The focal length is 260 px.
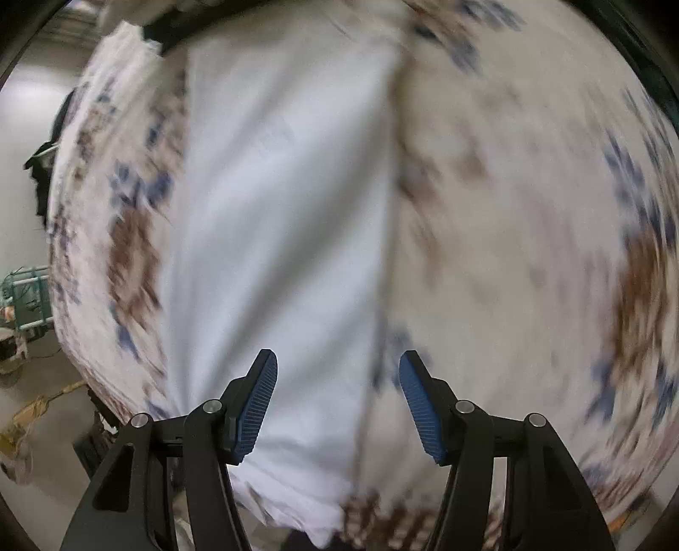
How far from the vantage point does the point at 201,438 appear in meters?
0.060

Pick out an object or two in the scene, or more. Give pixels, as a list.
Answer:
- floral blanket (531,211)

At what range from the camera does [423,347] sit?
0.185m

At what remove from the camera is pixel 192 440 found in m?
0.058

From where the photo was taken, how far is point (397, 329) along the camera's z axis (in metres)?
0.186

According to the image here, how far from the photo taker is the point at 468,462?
53 millimetres

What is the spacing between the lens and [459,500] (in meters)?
0.042

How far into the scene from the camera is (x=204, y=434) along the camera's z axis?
0.061m
